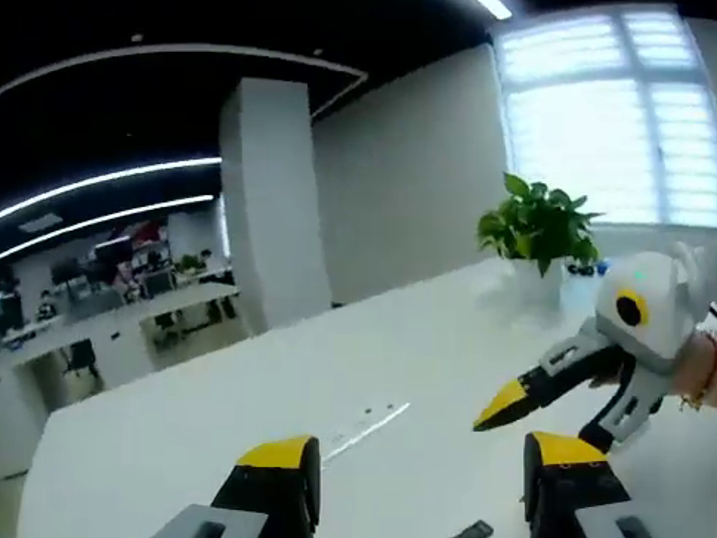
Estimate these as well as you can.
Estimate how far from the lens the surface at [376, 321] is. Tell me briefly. Close to 0.86 meters.
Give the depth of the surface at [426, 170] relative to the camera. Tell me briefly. Depth: 2.48 meters.
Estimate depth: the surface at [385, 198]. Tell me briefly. I'd say 2.88 meters.
